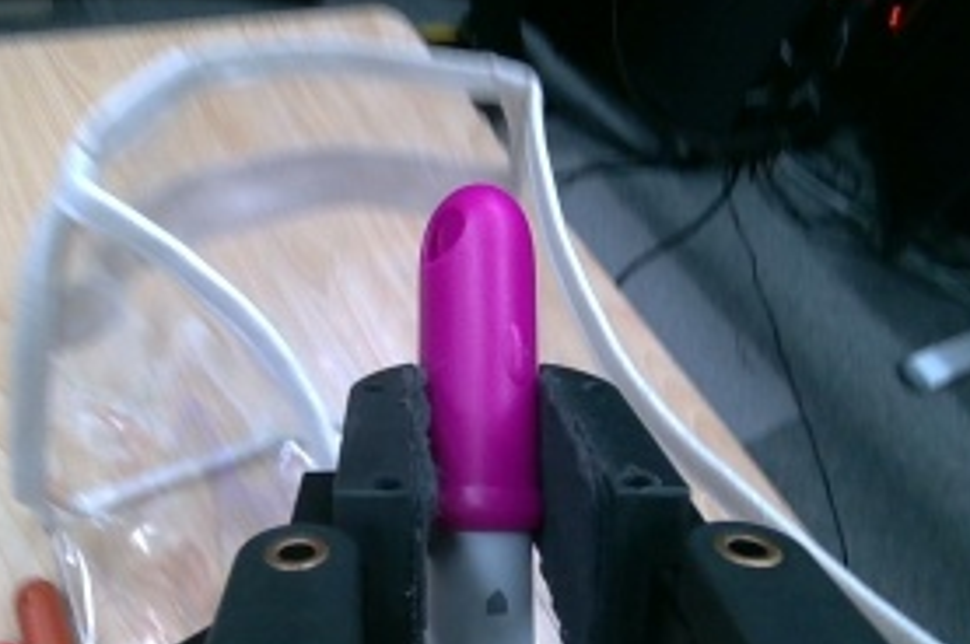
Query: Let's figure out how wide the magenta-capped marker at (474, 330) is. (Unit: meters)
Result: approximately 0.016 m
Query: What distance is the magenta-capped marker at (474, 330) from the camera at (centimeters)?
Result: approximately 10.6 cm
